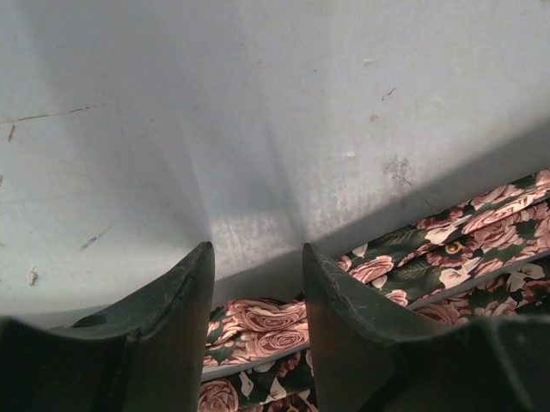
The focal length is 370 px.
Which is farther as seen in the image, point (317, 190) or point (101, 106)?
point (317, 190)

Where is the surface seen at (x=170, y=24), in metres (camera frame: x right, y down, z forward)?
(-0.032, -0.055, 0.110)

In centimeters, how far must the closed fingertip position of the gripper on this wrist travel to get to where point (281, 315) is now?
3.5

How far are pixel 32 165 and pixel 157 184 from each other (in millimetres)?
43

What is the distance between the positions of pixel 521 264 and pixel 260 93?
138mm

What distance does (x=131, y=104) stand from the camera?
0.394ft

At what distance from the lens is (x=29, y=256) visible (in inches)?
5.61

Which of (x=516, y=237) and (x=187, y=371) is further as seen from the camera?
(x=516, y=237)

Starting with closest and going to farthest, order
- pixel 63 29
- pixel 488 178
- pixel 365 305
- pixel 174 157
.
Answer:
pixel 365 305
pixel 63 29
pixel 174 157
pixel 488 178

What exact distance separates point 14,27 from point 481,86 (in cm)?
15.3

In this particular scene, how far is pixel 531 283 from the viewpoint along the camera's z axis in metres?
0.166

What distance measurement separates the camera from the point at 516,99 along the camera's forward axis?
13.7 centimetres

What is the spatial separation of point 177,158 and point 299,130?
0.045 metres

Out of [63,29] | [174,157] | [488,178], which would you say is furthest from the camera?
[488,178]

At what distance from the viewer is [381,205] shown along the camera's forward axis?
152 mm

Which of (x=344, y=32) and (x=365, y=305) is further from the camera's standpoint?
(x=344, y=32)

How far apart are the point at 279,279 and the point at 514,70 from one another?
0.389ft

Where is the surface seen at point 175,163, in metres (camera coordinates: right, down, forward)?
(-0.036, -0.015, 0.132)

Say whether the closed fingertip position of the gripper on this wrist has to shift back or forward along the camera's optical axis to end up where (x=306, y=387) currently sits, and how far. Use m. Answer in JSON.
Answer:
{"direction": "forward", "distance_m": 0.027}

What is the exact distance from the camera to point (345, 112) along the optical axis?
131mm

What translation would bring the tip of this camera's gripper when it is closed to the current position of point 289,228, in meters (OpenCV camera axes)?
(0.014, -0.009, 0.002)

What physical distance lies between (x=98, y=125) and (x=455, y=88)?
124 mm

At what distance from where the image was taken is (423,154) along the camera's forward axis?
0.468 ft

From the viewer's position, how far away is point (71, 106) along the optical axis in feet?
0.387

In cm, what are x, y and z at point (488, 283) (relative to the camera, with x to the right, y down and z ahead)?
(9.7, 3.5, 17.0)

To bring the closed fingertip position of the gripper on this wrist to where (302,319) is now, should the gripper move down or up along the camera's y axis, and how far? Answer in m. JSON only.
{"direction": "down", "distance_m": 0.034}

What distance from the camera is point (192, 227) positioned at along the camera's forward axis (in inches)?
5.72
